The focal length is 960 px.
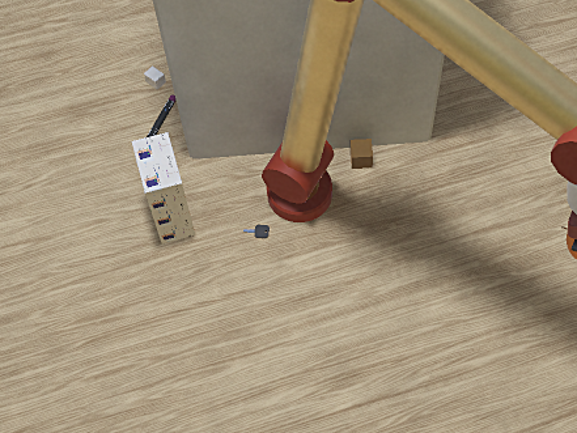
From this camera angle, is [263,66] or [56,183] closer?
[263,66]

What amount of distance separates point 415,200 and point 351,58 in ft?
1.011

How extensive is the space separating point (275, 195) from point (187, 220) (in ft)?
0.525

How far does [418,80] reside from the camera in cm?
160.8

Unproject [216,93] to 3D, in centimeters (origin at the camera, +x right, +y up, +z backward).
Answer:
(-11.9, 20.4, -160.5)

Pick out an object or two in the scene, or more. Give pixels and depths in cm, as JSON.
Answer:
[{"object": "box", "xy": [164, 187], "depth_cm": 154.0}, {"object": "cube", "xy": [361, 153], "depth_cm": 172.0}]

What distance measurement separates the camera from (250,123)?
1686mm

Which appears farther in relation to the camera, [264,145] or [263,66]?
[264,145]

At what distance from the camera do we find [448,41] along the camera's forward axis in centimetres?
111.8

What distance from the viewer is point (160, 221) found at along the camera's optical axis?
5.327 feet

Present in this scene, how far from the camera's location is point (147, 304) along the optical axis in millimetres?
1635

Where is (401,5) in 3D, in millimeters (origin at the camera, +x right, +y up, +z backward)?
(131, 245, -1117)

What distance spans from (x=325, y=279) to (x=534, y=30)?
0.687m

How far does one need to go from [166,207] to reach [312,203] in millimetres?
255

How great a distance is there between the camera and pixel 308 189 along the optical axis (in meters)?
1.601

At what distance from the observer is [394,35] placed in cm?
150.4

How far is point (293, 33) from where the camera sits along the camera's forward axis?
1.485 m
